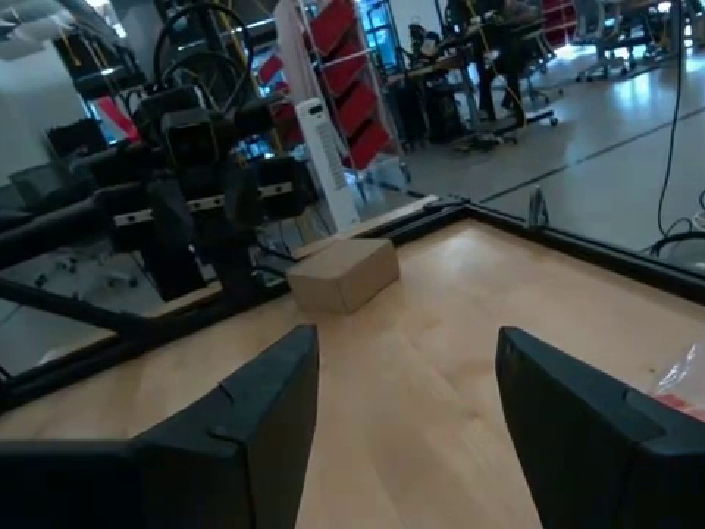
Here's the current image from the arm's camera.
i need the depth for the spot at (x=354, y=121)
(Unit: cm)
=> Maybe 383.0 cm.
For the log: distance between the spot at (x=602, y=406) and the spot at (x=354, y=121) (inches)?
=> ~155.2 in
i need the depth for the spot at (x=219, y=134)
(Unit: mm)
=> About 466 mm from the camera.
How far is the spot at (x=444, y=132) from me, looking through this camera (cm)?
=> Looks like 462.2 cm.
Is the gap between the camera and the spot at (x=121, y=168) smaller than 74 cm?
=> Yes
